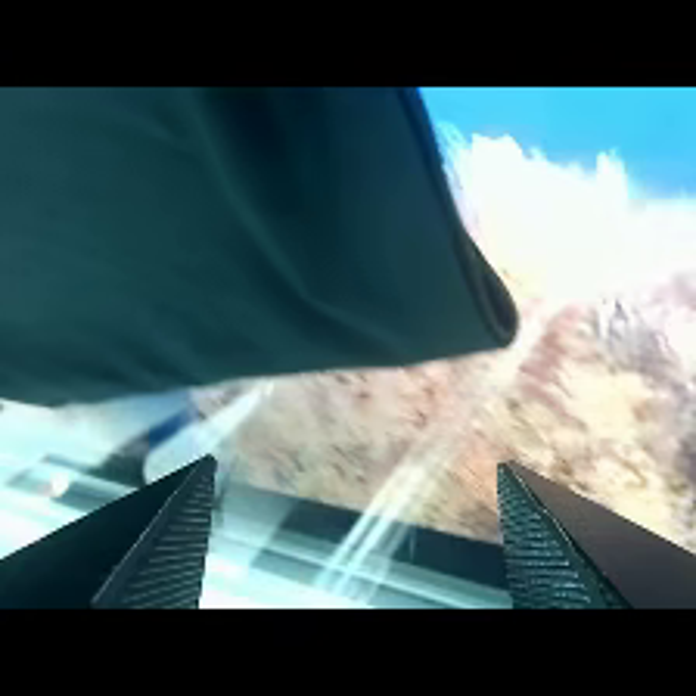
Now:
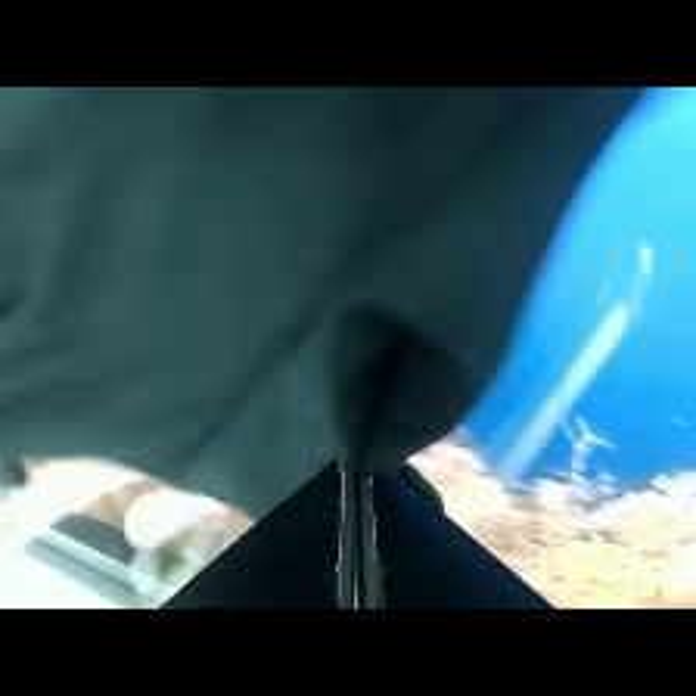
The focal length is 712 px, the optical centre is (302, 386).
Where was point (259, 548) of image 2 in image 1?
on the gripper
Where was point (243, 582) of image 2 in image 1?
on the gripper
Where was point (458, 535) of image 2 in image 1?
on the gripper
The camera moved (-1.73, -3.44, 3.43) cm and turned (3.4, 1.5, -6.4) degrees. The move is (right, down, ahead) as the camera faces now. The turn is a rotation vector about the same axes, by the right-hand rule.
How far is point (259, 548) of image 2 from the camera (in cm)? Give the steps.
Same point in image 1: it moves with the camera, so can't triangulate
Depth by eye ≈ 12.1 cm
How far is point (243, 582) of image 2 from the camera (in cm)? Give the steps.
Same point in image 1: it moves with the camera, so can't triangulate
Depth by eye ≈ 10.9 cm
